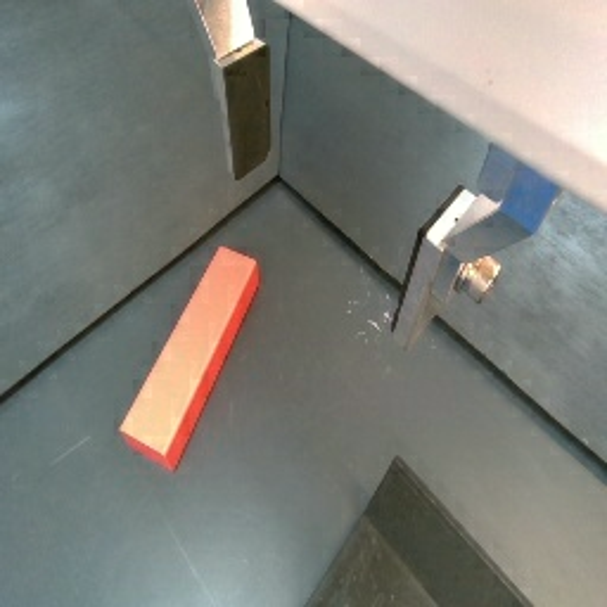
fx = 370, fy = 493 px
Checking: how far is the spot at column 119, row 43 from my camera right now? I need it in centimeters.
33.1 cm
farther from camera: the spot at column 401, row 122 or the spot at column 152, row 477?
the spot at column 401, row 122
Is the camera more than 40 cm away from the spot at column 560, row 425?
no
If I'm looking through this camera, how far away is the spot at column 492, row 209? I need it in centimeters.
9.4 cm
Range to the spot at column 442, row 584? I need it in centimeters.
23.0 cm
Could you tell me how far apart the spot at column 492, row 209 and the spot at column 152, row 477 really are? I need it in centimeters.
26.4 cm
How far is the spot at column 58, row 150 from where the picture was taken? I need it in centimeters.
31.0 cm
